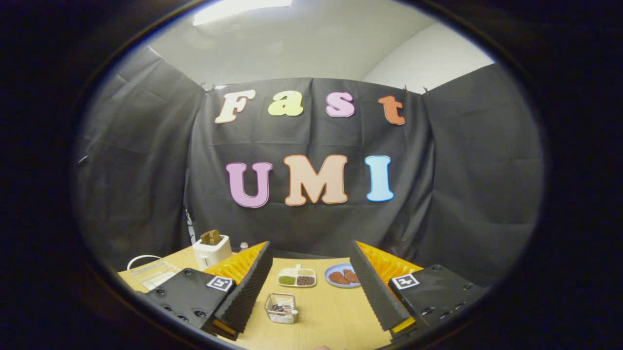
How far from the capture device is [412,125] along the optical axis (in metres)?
0.96

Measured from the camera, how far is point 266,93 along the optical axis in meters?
1.02

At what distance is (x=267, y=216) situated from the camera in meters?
0.92

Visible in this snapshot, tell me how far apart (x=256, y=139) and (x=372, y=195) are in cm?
84.0

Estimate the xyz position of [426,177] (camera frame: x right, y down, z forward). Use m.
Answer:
(0.750, -0.033, 0.886)

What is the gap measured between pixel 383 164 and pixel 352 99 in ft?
1.94

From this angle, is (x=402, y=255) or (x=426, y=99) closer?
(x=402, y=255)

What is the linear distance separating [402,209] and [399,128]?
25.38 inches

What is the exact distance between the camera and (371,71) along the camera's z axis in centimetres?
165.4

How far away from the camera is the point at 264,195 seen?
92.8cm

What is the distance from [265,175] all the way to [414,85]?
1.54m

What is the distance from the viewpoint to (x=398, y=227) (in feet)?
2.82

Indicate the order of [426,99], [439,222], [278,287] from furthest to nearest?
1. [426,99]
2. [439,222]
3. [278,287]

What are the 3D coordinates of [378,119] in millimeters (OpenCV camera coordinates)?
(447, -496, 979)

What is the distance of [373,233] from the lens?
86.2cm

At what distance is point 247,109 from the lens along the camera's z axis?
1.00 metres

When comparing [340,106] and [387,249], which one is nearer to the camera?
[387,249]

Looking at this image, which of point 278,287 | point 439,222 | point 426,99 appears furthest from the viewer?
point 426,99

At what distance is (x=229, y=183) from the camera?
0.94m

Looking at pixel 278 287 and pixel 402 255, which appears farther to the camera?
pixel 402 255

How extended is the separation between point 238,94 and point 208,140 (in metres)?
0.51

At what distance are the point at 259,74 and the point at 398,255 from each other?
7.464 ft

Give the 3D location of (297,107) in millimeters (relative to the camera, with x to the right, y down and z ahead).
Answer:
(-122, -592, 1003)
